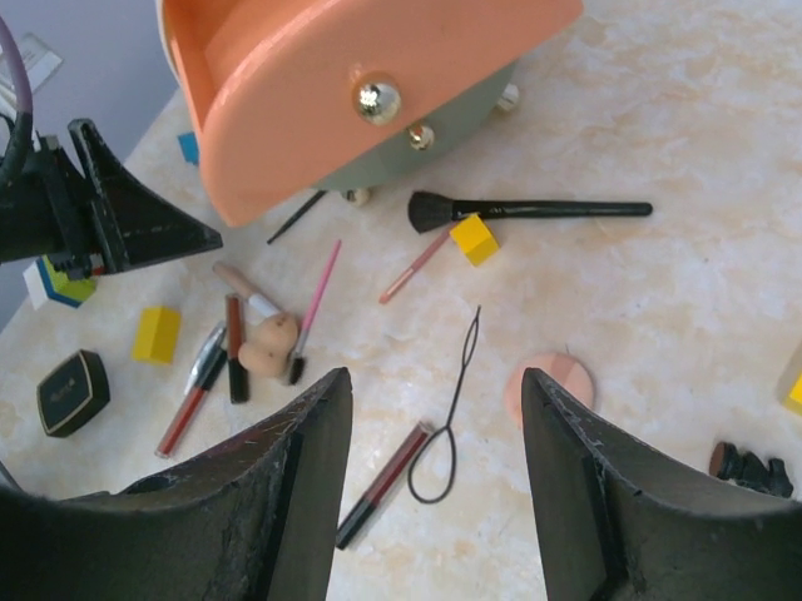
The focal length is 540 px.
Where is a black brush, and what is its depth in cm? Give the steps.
Position in the image: (523, 210)
Opposite edges: (407, 212), (652, 212)
Span in the image = 652 − 407 = 245 px
Physical span ≈ 19.0 cm
Distance from the camera = focal length × physical span / span in the image = 540 × 19.0 / 245 = 41.9 cm
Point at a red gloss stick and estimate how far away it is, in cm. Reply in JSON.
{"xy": [385, 481], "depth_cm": 38.3}
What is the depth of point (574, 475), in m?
0.090
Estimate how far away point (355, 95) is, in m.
0.237
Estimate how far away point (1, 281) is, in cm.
64.5
